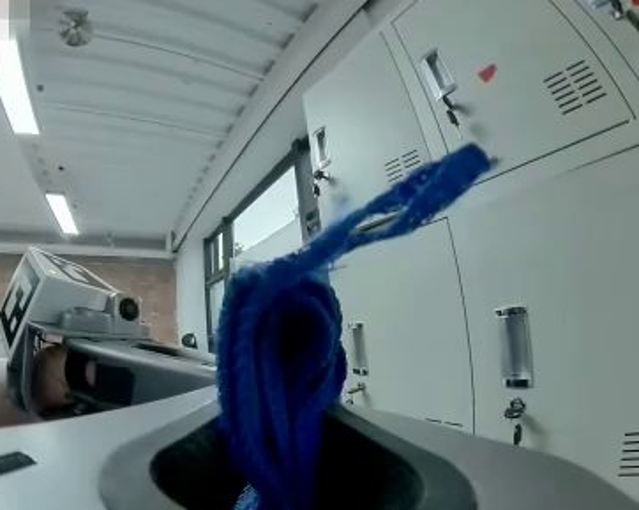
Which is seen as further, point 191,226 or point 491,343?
point 191,226

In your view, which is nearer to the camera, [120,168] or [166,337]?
[120,168]

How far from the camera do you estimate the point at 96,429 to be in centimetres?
4.8

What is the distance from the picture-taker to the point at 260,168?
8.349ft

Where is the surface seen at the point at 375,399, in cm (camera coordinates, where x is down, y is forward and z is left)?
(28.2, 48.0, -11.2)

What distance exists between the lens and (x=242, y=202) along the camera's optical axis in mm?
3120

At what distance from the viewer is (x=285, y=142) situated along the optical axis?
2.209 m

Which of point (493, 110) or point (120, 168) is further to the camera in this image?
point (120, 168)

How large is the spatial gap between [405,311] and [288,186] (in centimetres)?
215.6

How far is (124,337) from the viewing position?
0.510 ft

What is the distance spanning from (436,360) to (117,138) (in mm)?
2732

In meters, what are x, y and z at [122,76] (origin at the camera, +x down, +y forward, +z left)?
(-1.229, 1.335, 1.308)

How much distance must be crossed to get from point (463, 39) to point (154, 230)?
15.574ft

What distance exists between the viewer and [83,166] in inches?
81.13

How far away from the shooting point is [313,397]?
0.083 m

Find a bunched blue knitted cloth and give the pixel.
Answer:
(279, 345)

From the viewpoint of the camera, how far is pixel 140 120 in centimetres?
178.0

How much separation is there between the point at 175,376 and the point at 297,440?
73mm
